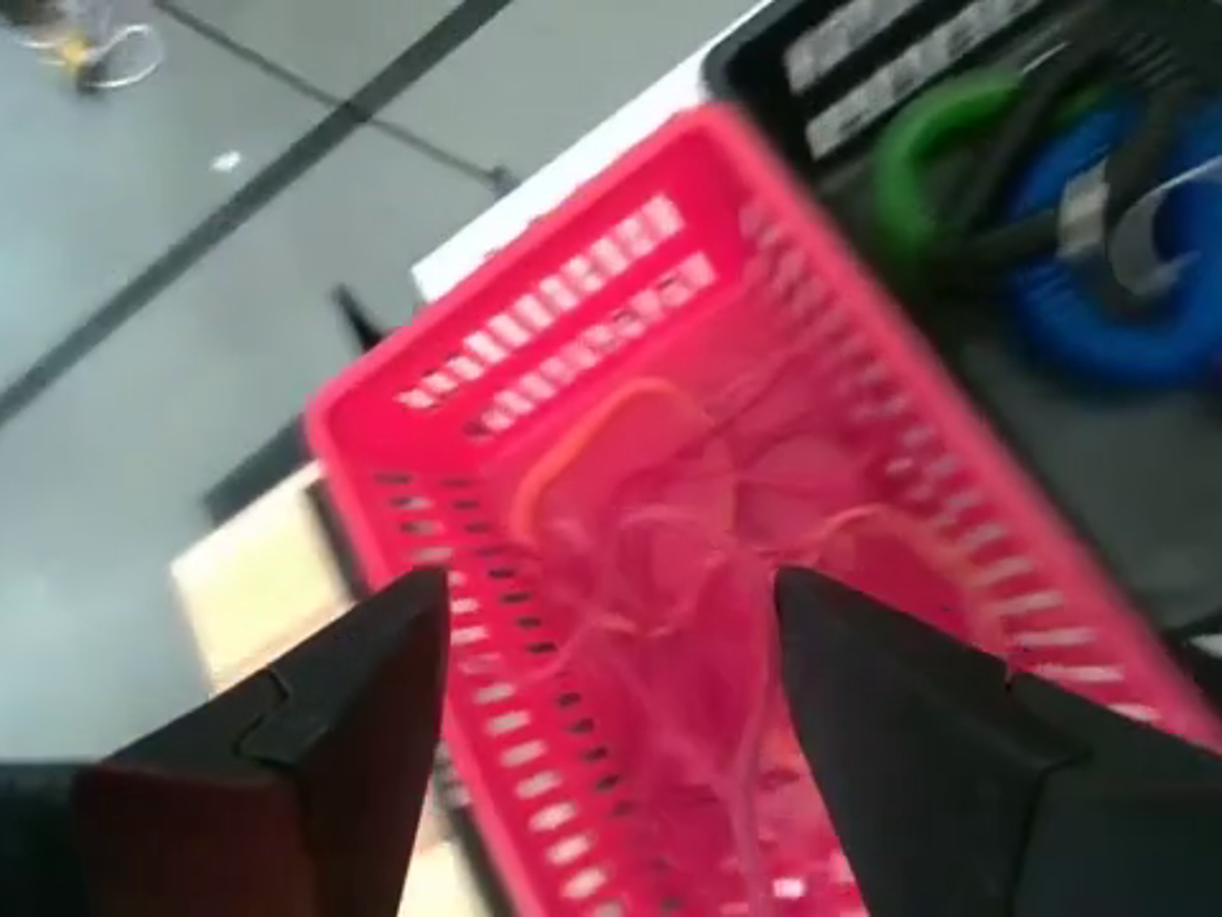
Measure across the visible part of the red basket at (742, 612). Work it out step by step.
Physical size: about 11.6 cm
Opposite edges: (449, 747), (975, 417)
Size in the image = sqrt((975 - 449)^2 + (747 - 417)^2) = 621 px
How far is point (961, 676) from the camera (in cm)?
7.2
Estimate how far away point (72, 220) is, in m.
1.852
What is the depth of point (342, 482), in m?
0.186
